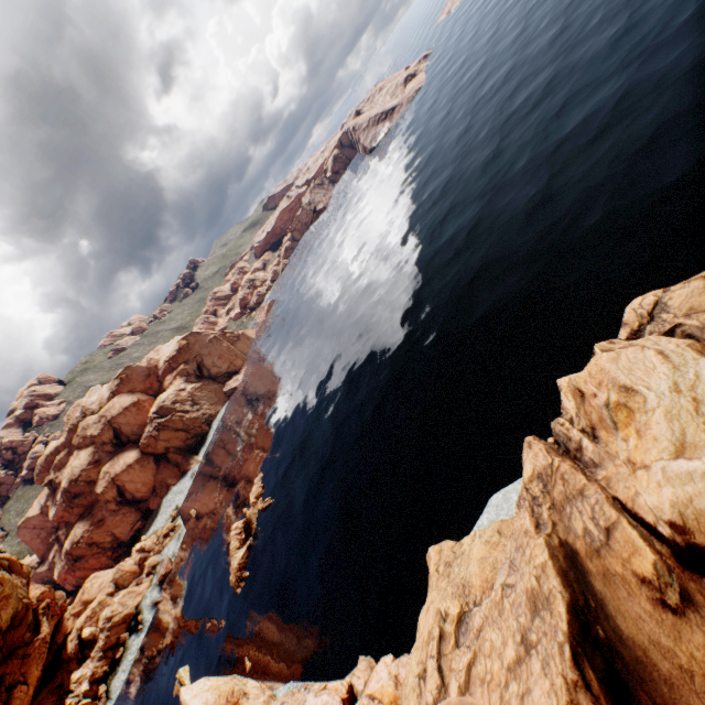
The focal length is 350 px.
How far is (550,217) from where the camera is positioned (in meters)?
38.9

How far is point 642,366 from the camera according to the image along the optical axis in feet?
33.8

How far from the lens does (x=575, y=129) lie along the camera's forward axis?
143ft

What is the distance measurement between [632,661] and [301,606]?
36112mm

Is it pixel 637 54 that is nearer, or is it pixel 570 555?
pixel 570 555

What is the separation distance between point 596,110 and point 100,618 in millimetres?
112317

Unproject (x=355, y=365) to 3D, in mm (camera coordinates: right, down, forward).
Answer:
(435, 2001, 55688)

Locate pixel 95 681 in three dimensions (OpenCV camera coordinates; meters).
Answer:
(-45.26, 57.86, 62.03)

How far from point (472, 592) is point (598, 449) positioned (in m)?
11.6

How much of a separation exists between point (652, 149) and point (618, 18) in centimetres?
3345

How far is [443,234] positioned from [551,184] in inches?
664

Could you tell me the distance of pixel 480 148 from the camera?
6169 centimetres

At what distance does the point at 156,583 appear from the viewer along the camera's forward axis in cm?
7062

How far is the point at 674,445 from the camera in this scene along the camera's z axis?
28.5 feet

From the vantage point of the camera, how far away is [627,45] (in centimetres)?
4441

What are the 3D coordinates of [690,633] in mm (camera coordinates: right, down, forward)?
(7591, 6328, 7926)

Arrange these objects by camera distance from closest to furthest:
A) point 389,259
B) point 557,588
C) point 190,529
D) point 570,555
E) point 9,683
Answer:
point 557,588
point 570,555
point 9,683
point 389,259
point 190,529

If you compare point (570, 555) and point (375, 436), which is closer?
point (570, 555)

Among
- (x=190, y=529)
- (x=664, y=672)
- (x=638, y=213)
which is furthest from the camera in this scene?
(x=190, y=529)

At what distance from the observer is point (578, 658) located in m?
9.20

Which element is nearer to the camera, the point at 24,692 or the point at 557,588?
the point at 557,588

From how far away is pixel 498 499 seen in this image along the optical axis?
87.7 ft

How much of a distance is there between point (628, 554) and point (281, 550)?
44.3m
